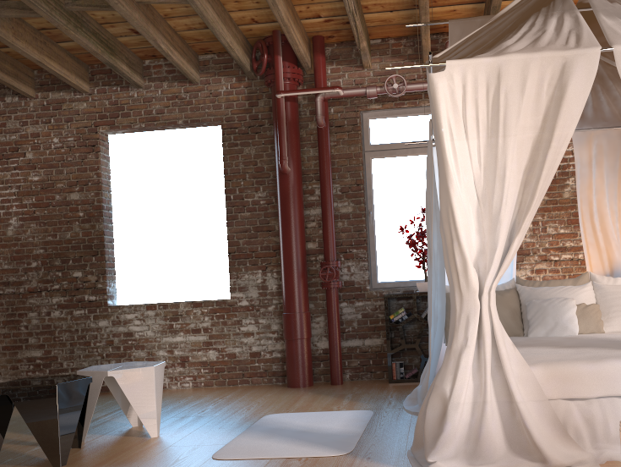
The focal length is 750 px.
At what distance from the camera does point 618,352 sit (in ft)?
13.3

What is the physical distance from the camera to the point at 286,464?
4080 mm

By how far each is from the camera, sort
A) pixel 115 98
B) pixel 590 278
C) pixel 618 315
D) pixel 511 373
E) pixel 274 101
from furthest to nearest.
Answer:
1. pixel 115 98
2. pixel 274 101
3. pixel 590 278
4. pixel 618 315
5. pixel 511 373

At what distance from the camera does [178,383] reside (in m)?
7.64

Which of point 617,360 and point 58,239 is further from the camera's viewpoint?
point 58,239

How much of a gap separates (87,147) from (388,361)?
3810 mm

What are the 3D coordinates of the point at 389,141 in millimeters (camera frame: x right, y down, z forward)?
(797, -919, 7500)

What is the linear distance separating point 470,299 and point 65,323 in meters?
5.34

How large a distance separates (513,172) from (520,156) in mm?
88

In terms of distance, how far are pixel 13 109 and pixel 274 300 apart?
3415 millimetres

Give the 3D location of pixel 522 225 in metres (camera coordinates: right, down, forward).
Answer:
(1.07, -0.04, 3.72)

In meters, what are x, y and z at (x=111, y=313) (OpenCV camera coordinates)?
(-2.03, 0.83, 7.80)

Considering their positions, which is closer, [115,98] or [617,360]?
[617,360]

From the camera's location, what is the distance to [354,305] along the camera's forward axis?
7374 millimetres

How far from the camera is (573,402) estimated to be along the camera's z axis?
3.78 metres

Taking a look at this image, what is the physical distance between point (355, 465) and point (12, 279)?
5303mm

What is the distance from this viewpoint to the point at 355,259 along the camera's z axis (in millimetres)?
7404

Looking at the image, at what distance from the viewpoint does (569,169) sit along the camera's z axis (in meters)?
7.09

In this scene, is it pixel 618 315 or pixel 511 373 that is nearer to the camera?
pixel 511 373

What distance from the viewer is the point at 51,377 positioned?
4.88 metres

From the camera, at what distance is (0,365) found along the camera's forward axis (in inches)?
314

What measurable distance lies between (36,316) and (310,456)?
15.4 ft

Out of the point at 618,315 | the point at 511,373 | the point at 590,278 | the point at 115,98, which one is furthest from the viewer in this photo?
the point at 115,98
